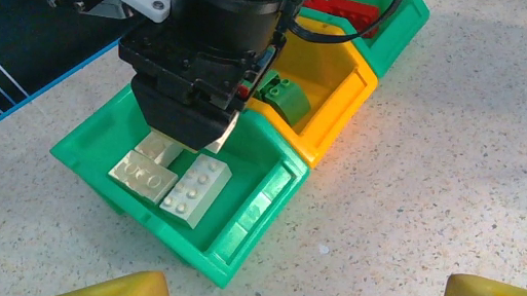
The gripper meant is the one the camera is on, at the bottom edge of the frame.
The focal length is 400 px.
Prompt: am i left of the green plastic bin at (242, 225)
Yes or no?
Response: no

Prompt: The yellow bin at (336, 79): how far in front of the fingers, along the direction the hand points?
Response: 33.4 cm

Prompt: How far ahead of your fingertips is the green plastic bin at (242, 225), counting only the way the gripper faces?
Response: 17.9 cm

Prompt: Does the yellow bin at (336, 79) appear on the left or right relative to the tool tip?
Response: right

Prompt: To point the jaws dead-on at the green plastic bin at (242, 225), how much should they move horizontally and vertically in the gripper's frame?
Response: left by 4.8 cm, down by 12.0 cm

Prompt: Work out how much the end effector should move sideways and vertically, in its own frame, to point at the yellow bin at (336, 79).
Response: right by 3.1 cm, down by 5.2 cm

